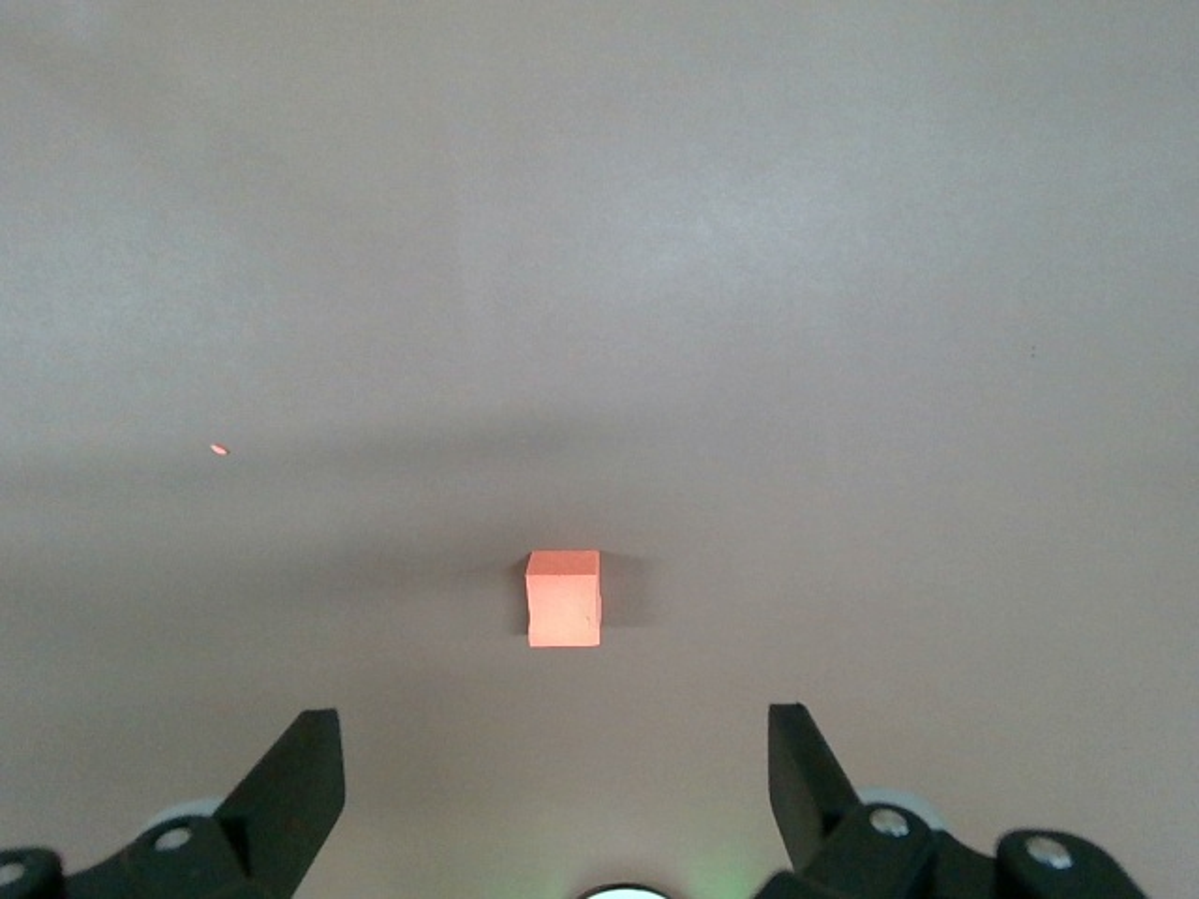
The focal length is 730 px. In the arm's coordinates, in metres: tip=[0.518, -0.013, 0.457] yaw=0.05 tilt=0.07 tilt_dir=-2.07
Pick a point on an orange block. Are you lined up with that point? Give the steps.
Orange block: pixel (564, 598)
Where the gripper would land: (606, 425)
Offset right in the picture ≈ -0.035 m
Offset up in the picture ≈ -0.135 m
Picture right, in the arm's axes = (cos(yaw), sin(yaw)) = (cos(0.05), sin(0.05)) = (0.999, 0.050)
Picture up, in the arm's axes = (-sin(yaw), cos(yaw)) = (-0.050, 0.999)
Move = offset right × picture right + offset up × picture up = -0.035 × (0.999, 0.050) + (-0.135) × (-0.050, 0.999) = (-0.028, -0.137) m
Target = tip + move = (0.518, -0.013) + (-0.028, -0.137) = (0.490, -0.150) m
Distance to move = √((-0.028)² + (-0.137)²) = 0.140 m
Lined up (within 0.02 m)? 0.140 ≥ 0.02, so no
